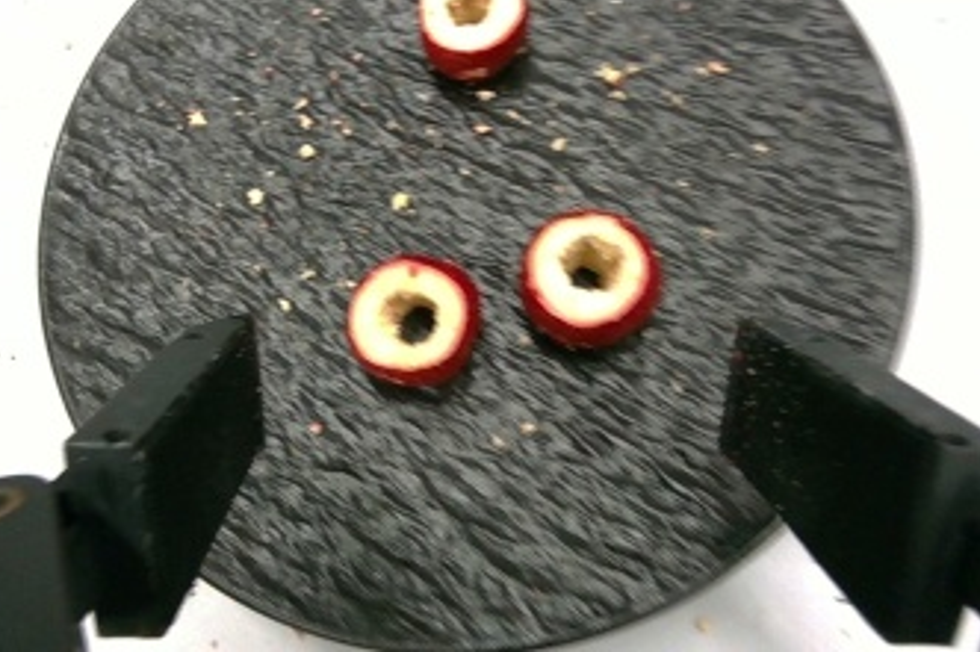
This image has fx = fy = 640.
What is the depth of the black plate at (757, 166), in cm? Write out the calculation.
Actual size: about 19.9 cm
Opposite edges: (42, 297), (907, 297)
Size in pixels = 907 - 42 = 865 px
Distance = focal length * actual size / size in pixels = 640 * 19.9 / 865 = 14.7 cm
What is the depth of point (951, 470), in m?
0.062
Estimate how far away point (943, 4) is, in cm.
17.1
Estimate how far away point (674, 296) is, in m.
0.150
